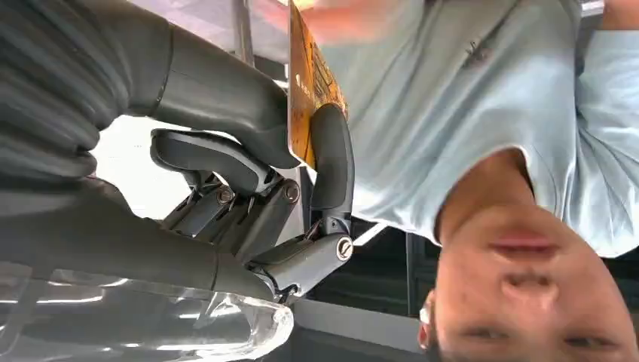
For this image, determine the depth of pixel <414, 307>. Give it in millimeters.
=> 3166 millimeters
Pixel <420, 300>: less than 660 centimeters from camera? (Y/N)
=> Y
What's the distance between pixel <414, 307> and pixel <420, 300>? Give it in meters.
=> 0.086 meters
